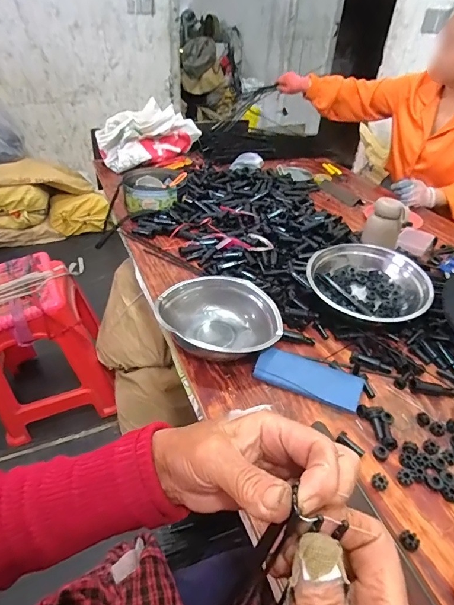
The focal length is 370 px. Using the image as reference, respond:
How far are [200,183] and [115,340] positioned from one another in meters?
0.554

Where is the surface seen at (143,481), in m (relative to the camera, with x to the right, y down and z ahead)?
(-0.062, 0.133, 0.277)

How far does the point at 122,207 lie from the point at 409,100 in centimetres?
111.2

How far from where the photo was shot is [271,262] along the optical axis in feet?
2.745

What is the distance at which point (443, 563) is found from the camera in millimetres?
416

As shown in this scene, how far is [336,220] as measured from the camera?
1012mm

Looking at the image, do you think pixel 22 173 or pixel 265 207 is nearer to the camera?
pixel 265 207

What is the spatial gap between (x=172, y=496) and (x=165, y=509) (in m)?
0.012

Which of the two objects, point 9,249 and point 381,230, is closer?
point 381,230

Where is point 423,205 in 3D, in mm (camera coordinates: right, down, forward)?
(638, -317, 1201)

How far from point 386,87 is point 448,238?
0.746m

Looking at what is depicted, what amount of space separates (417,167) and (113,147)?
109.1cm

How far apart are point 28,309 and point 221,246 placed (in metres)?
0.600

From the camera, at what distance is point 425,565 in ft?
1.360

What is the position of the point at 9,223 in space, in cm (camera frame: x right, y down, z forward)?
(-128.4, -46.6, 214.1)

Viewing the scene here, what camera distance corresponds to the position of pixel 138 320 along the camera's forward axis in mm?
1080

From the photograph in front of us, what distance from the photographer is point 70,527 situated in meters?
0.295

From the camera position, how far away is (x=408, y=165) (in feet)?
4.645

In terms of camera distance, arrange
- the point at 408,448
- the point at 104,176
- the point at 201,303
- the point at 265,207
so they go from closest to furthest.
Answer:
1. the point at 408,448
2. the point at 201,303
3. the point at 265,207
4. the point at 104,176

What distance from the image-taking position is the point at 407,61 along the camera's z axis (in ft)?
6.741

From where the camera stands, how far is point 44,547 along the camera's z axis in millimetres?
302

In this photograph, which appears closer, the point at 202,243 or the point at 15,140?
the point at 202,243

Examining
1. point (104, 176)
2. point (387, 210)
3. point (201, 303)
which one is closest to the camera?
point (201, 303)
